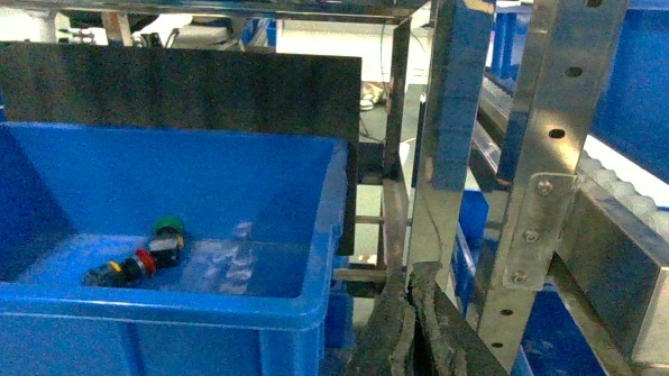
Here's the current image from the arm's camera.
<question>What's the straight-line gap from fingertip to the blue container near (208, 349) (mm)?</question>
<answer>248 millimeters</answer>
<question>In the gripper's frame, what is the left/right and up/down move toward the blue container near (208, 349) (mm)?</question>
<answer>left 116 millimeters and down 179 millimeters</answer>
